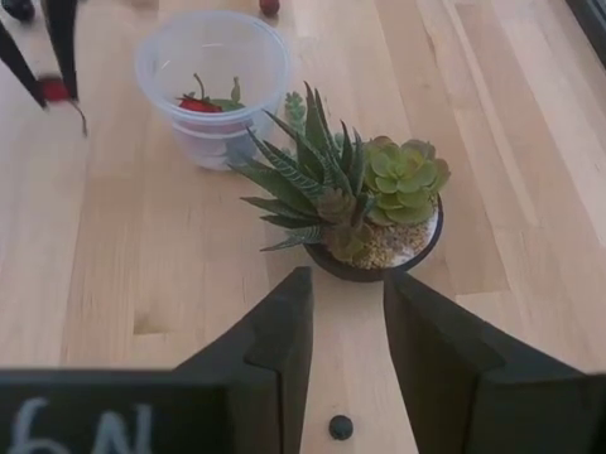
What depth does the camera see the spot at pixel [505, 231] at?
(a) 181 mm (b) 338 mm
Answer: b
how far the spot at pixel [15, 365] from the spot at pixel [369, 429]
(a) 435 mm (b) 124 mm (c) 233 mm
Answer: c
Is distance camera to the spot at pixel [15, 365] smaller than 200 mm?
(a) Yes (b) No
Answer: b
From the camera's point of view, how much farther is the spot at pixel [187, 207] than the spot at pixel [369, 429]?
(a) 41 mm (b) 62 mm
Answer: b
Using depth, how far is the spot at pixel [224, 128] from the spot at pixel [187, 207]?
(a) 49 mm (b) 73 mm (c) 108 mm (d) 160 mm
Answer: b
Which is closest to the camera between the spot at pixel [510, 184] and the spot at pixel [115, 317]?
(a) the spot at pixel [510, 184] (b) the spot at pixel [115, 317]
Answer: b
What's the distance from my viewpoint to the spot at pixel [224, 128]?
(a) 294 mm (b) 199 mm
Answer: a
